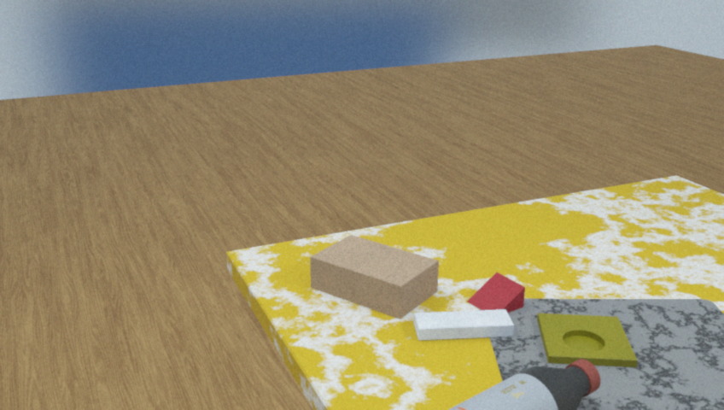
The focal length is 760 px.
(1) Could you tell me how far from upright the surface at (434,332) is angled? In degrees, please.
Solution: 2
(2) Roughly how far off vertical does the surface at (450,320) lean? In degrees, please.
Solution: 90
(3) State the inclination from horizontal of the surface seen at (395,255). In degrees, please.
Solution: 0
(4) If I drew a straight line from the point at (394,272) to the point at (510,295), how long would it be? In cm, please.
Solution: 13.1
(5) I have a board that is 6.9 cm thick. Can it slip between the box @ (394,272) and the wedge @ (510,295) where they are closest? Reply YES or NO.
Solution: NO
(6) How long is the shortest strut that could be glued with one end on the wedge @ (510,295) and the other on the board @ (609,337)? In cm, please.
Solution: 2.8
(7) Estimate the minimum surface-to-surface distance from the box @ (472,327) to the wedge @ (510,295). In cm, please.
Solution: 0.6
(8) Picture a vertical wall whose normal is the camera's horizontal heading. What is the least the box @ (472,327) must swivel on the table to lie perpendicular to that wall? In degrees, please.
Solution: 85
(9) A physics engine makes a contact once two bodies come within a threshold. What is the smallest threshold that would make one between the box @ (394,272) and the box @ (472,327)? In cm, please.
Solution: 1.8
